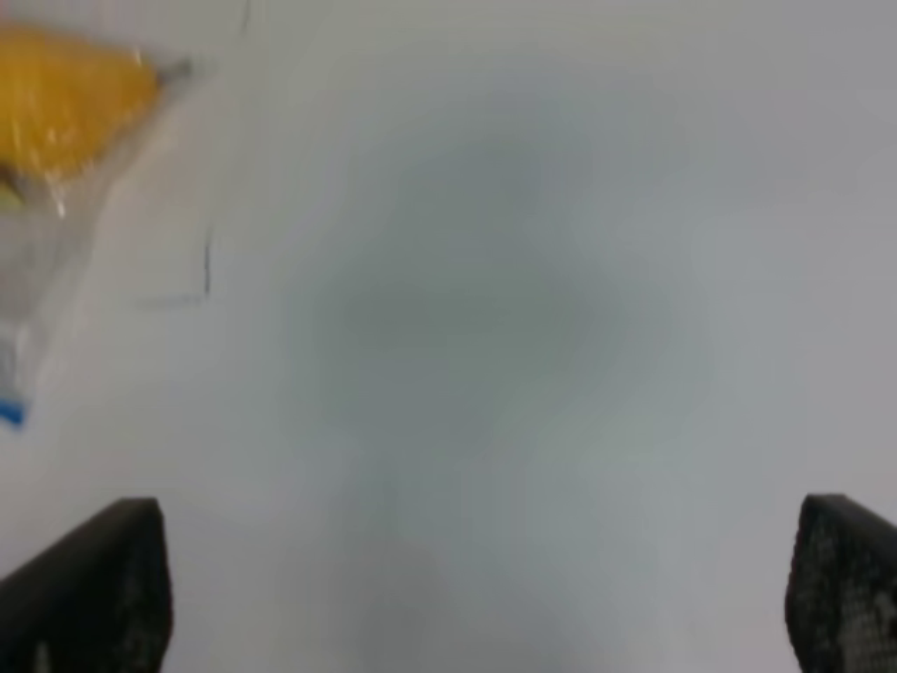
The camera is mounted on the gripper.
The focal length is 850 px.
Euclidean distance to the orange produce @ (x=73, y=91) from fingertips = 44.9 centimetres.
